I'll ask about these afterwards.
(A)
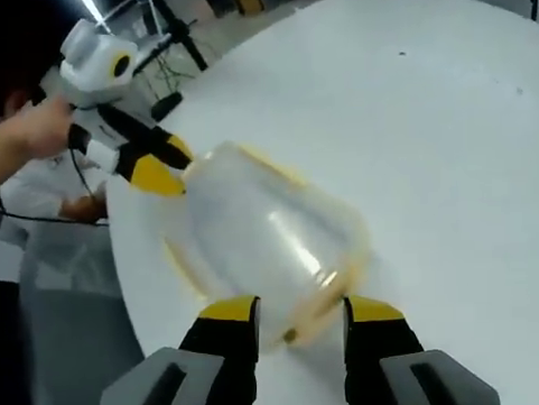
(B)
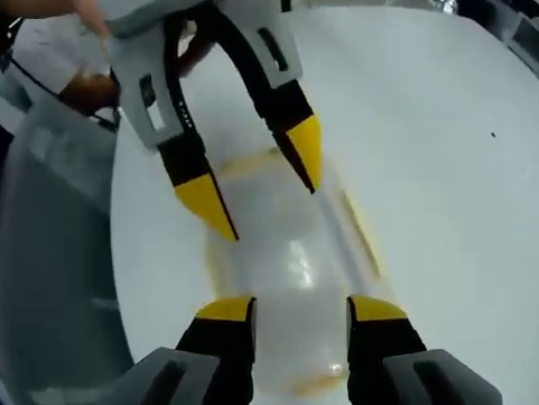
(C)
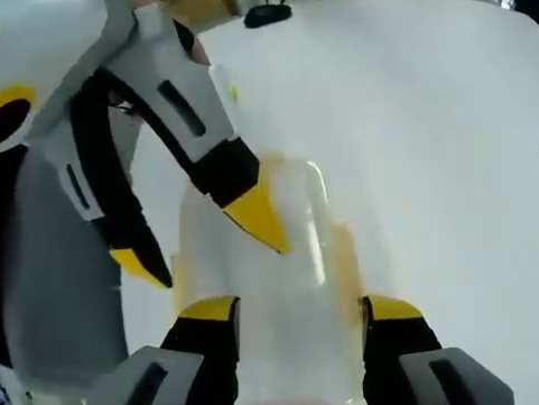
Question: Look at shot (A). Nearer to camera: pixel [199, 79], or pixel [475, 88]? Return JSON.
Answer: {"estimate": "pixel [475, 88]"}

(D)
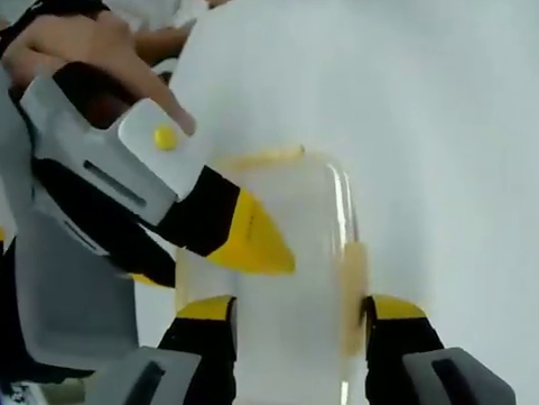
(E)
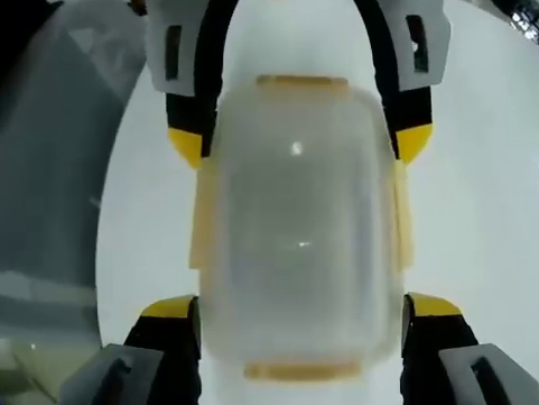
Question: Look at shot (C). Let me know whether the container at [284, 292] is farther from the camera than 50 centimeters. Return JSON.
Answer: {"estimate": false}

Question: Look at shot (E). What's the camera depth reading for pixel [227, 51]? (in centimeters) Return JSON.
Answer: {"estimate_cm": 24.4}

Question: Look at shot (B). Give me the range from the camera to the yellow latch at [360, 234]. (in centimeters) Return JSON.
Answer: {"estimate_cm": 22.6}

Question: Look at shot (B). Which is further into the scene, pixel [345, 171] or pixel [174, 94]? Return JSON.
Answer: {"estimate": "pixel [345, 171]"}

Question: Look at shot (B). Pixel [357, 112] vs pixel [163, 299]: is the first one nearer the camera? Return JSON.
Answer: {"estimate": false}

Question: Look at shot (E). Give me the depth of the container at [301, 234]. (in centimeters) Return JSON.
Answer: {"estimate_cm": 16.8}

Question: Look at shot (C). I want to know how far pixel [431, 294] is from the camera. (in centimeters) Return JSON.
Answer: {"estimate_cm": 16.0}

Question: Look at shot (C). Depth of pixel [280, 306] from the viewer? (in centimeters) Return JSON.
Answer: {"estimate_cm": 19.8}

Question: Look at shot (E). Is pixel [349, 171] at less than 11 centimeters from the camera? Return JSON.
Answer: {"estimate": false}

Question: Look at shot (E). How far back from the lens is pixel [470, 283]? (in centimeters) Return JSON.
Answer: {"estimate_cm": 15.7}

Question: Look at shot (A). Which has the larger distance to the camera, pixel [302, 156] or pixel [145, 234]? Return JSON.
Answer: {"estimate": "pixel [145, 234]"}

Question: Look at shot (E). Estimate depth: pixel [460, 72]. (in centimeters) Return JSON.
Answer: {"estimate_cm": 21.3}

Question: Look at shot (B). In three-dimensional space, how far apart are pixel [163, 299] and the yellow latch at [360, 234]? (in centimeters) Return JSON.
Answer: {"estimate_cm": 21.9}

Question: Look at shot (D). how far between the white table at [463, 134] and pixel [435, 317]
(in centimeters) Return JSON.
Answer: {"estimate_cm": 17.0}

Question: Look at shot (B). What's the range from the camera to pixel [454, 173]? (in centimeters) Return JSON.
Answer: {"estimate_cm": 23.5}

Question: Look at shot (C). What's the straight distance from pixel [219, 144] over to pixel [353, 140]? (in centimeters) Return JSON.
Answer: {"estimate_cm": 18.2}

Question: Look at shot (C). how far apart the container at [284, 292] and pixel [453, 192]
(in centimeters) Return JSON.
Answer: {"estimate_cm": 18.8}

